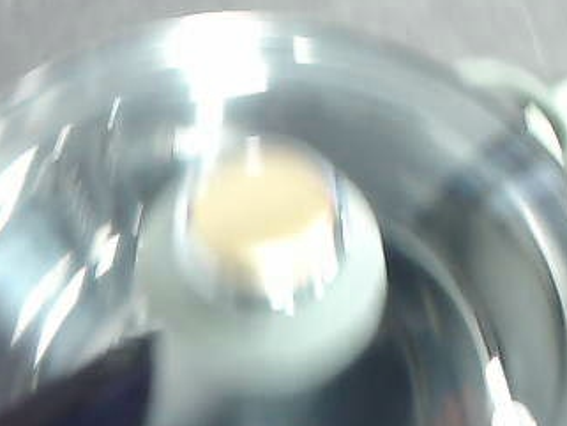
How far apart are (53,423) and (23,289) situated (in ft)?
0.771

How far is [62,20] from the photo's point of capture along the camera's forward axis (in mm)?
500

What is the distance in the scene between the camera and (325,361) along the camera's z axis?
0.382ft

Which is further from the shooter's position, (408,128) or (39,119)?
(408,128)

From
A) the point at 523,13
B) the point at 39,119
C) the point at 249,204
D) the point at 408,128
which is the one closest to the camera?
the point at 249,204

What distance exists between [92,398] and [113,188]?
239 mm

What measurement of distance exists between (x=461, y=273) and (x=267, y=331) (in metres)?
0.119

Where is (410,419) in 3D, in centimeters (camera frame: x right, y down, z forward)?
(4.8, 7.8, 30.0)

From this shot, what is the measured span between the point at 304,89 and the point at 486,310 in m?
0.114

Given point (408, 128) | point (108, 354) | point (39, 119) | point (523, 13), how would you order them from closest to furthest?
point (108, 354), point (39, 119), point (408, 128), point (523, 13)

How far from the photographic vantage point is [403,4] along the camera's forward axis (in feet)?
1.699

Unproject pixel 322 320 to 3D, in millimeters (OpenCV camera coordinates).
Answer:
(11, 29, 219)

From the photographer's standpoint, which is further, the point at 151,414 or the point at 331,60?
the point at 331,60

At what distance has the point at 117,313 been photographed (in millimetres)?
334

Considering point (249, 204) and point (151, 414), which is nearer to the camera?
point (151, 414)

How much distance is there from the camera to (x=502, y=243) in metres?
0.301

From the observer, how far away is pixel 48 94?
11.68 inches

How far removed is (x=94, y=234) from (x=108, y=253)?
0.039ft

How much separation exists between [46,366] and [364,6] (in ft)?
1.019

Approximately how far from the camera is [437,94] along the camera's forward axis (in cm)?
31.1

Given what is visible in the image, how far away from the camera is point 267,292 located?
0.207 m

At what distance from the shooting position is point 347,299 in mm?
221

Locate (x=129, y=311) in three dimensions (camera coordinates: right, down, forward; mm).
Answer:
(-61, 40, 337)
